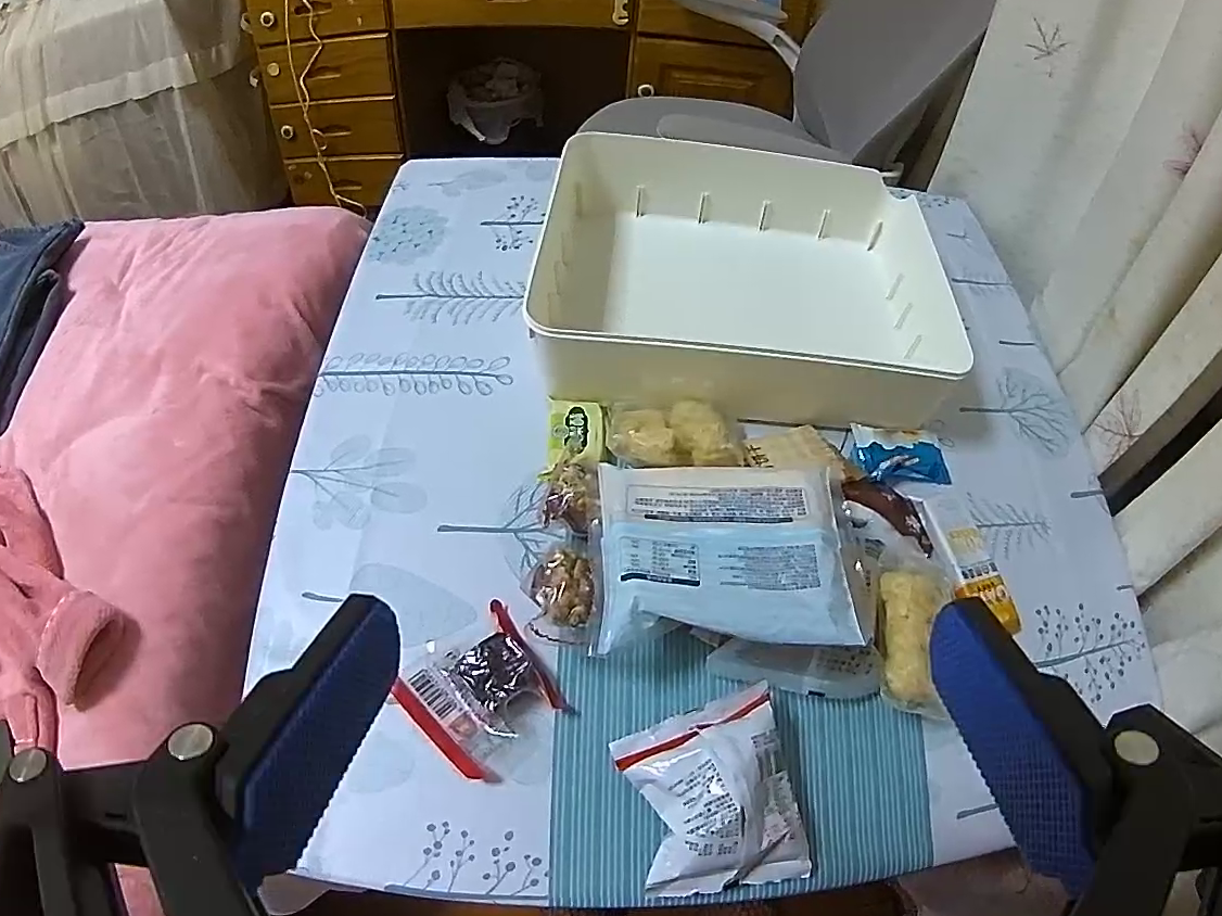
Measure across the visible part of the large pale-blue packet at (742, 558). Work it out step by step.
Physical span ≈ 14.3 cm
Opposite edges: (599, 560), (847, 557)
Apparent span = √((847 − 599)² + (560 − 557)²) = 248 px
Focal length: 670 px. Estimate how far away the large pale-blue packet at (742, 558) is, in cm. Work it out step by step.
Depth = focal length × physical span ÷ apparent span = 670 × 14.3 ÷ 248 = 38.6 cm
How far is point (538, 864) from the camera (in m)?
0.318
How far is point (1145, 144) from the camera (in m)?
0.405
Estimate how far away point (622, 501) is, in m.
0.399
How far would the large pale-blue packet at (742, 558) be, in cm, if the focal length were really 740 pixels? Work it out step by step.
Depth = focal length × physical span ÷ apparent span = 740 × 14.3 ÷ 248 = 42.7 cm
